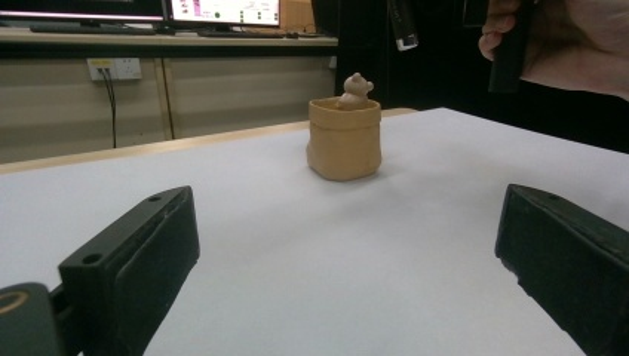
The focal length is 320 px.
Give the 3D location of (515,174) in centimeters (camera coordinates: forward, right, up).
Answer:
(38.9, 24.3, 0.5)

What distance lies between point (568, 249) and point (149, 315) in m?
0.09

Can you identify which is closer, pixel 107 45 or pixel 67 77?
pixel 107 45

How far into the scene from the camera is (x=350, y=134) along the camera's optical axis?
323mm

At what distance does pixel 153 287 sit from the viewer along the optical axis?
2.76 inches

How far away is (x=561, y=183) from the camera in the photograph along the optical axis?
37.2cm

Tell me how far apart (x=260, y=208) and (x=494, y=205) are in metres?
0.23

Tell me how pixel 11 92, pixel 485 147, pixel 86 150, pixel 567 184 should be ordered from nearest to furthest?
pixel 567 184
pixel 485 147
pixel 11 92
pixel 86 150

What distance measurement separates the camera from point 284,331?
178 millimetres

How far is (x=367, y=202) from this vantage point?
1.017 ft

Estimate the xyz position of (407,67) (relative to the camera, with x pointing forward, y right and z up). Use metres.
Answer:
(1.422, 0.408, 0.492)

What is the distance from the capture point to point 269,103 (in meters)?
1.69

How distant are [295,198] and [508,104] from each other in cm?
102.8

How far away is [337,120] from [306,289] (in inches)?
6.73

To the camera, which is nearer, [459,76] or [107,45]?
[107,45]

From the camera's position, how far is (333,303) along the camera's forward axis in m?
0.20

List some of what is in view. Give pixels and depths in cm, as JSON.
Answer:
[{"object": "pot", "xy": [343, 140], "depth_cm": 32.5}]

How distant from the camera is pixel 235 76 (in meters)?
1.53
